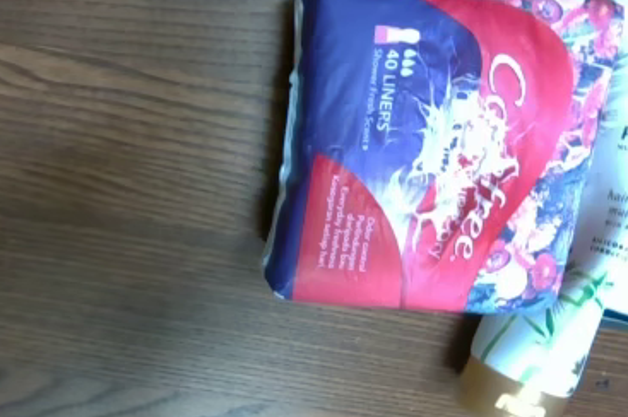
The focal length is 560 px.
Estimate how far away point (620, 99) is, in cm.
23.2
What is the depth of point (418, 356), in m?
0.304
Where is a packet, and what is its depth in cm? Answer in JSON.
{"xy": [452, 74], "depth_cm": 20.8}
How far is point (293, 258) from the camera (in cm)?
23.2
